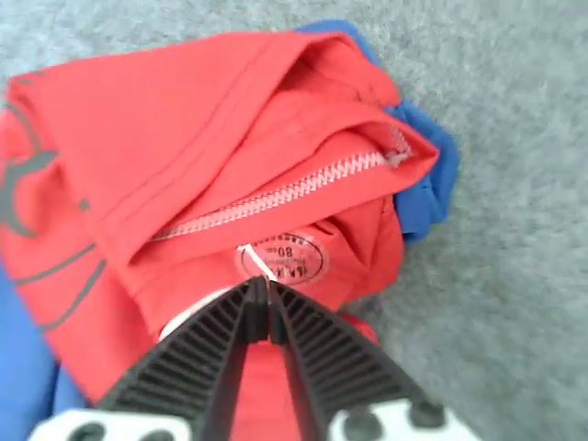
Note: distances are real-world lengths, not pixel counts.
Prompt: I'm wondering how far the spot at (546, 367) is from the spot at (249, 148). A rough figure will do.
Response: The distance is about 17 centimetres.

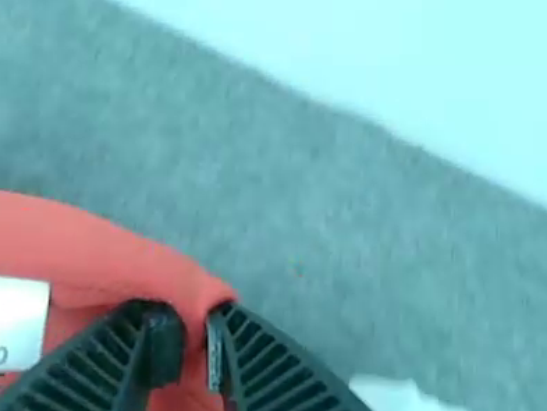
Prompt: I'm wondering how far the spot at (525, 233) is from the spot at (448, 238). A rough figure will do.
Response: The distance is about 7 centimetres.

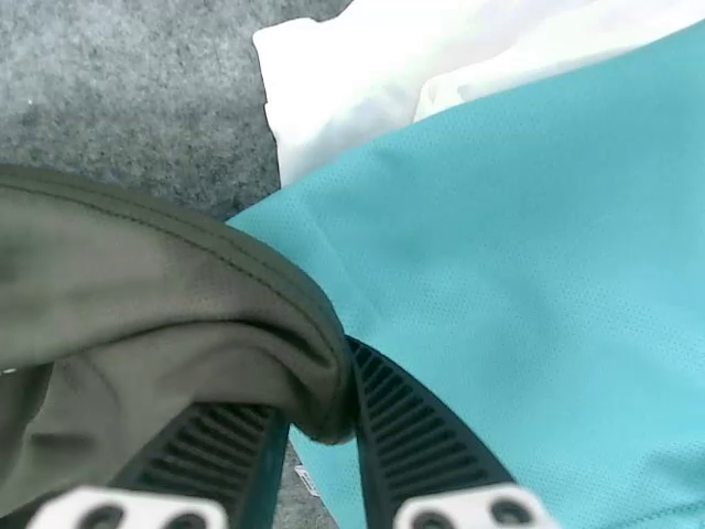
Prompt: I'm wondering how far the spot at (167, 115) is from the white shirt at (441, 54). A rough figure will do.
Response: The distance is about 9 centimetres.

